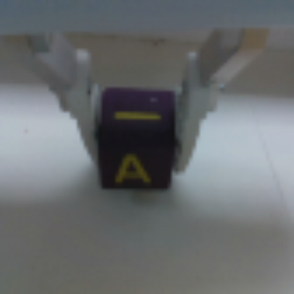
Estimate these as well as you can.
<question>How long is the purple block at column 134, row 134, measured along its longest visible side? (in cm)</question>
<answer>It comes to about 5.2 cm.</answer>
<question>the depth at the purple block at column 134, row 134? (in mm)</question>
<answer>Close to 170 mm.</answer>
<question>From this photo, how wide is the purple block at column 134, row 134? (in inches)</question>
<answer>Approximately 1.3 in.</answer>
